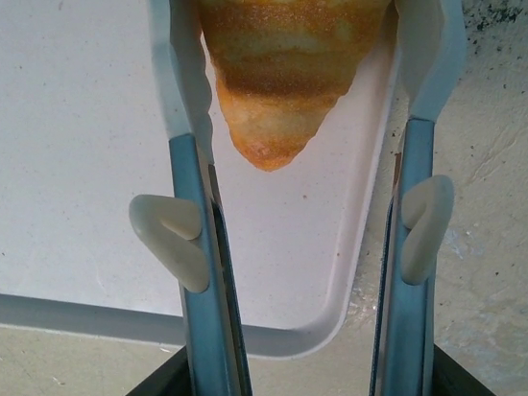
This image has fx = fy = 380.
Input: Someone directly in front of the camera, looking back at it, wants to face the tray seen at [82, 148]. Should they turn right or left?
Output: right
Input: Someone sharing the camera's viewpoint is told to glance toward the tray seen at [82, 148]. With 12 o'clock straight ahead, should they glance nearer 9 o'clock or 3 o'clock?
Output: 9 o'clock
